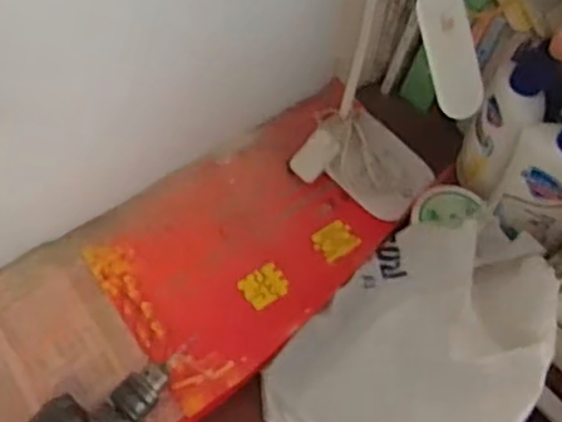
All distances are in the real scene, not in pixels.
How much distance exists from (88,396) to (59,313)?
10.1cm

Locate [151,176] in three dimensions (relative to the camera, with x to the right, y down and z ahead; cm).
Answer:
(-16.5, -4.5, 92.5)

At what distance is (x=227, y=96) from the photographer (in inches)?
36.05

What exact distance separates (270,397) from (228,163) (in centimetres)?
32.4

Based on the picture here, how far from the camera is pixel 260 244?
0.898 m

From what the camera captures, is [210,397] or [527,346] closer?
[527,346]

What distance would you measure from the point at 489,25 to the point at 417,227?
0.805 feet

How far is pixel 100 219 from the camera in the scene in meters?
0.902

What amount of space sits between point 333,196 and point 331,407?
0.973ft

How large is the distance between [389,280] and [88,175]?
365 mm

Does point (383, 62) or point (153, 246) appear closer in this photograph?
point (153, 246)

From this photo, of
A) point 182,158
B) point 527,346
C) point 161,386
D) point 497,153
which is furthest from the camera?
point 182,158

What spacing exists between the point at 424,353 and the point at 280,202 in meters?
0.318

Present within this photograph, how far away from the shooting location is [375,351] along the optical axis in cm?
73.0

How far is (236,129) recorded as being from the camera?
971 mm

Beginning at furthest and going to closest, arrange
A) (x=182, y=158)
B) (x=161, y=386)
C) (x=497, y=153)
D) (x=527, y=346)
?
(x=182, y=158)
(x=497, y=153)
(x=161, y=386)
(x=527, y=346)

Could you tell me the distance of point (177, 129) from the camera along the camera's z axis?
2.954ft

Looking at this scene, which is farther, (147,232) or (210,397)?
(147,232)

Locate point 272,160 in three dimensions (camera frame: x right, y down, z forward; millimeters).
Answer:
(-11, -67, 957)

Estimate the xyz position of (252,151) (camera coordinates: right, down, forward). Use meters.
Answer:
(-0.038, -0.080, 0.971)

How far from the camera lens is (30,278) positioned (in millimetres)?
853

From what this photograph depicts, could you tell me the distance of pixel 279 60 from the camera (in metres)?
0.919

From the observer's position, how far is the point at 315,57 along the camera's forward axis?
0.958 meters
